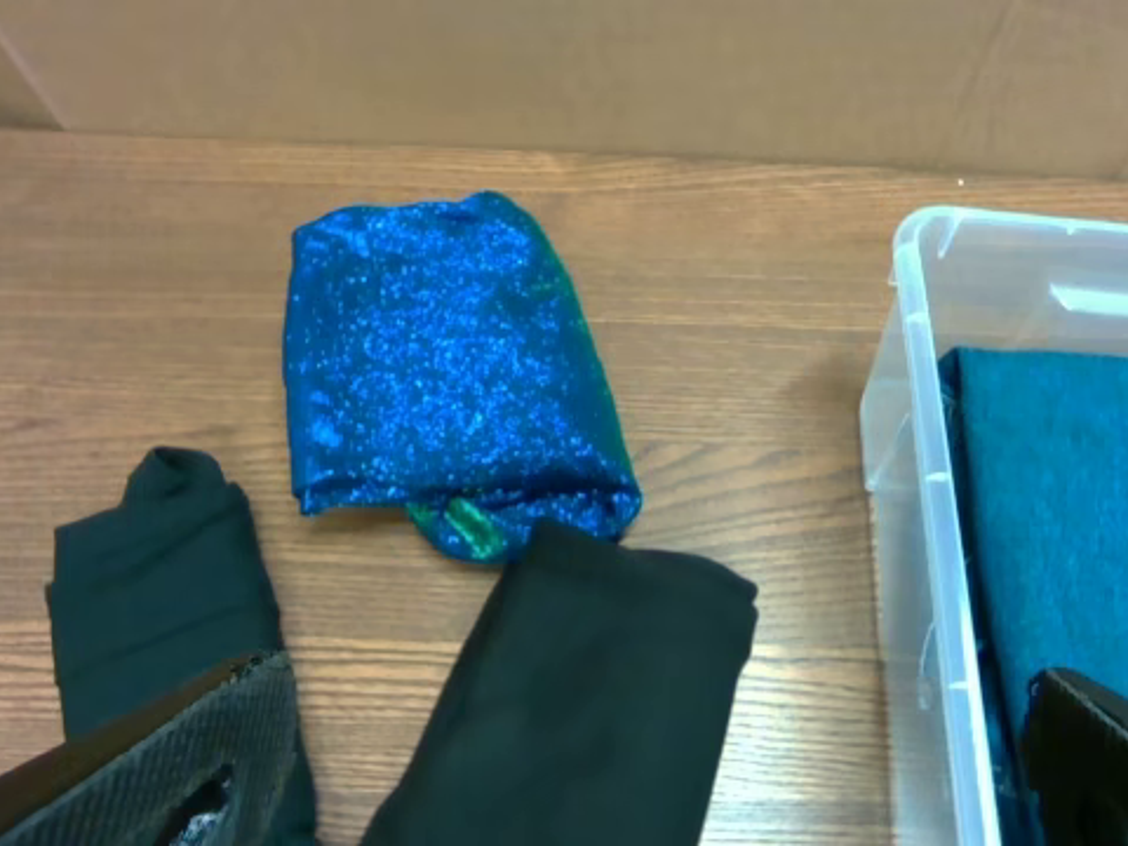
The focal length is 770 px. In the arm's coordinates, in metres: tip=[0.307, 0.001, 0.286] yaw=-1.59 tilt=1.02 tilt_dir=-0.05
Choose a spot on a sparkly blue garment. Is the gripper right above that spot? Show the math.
Sparkly blue garment: pixel (452, 412)
Where the gripper would land: (613, 844)
Error right in the picture ~ -0.091 m
Error up in the picture ~ 0.191 m
Picture right, in the arm's axes = (cos(yaw), sin(yaw)) = (cos(-1.59), sin(-1.59)) = (-0.019, -1.000)
Picture up, in the arm's axes = (-sin(yaw), cos(yaw)) = (1.000, -0.019)
Move = error right * picture right + error up * picture up = -0.091 * (-0.019, -1.000) + 0.191 * (1.000, -0.019) = (0.193, 0.087) m
New position = tip + move = (0.307, 0.001) + (0.193, 0.087) = (0.500, 0.088) m
Distance to move = sqrt(0.193**2 + 0.087**2) = 0.212 m
Lined up (within 0.02 m)? 0.212 >= 0.02, so no
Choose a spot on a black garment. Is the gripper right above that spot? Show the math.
Black garment: pixel (160, 591)
Where the gripper would land: (613, 844)
Error right in the picture ~ -0.218 m
Error up in the picture ~ 0.101 m
Picture right, in the arm's axes = (cos(yaw), sin(yaw)) = (cos(-1.59), sin(-1.59)) = (-0.019, -1.000)
Picture up, in the arm's axes = (-sin(yaw), cos(yaw)) = (1.000, -0.019)
Move = error right * picture right + error up * picture up = -0.218 * (-0.019, -1.000) + 0.101 * (1.000, -0.019) = (0.105, 0.216) m
New position = tip + move = (0.307, 0.001) + (0.105, 0.216) = (0.412, 0.217) m
Distance to move = sqrt(0.105**2 + 0.216**2) = 0.240 m
Lined up (within 0.02 m)? 0.240 >= 0.02, so no
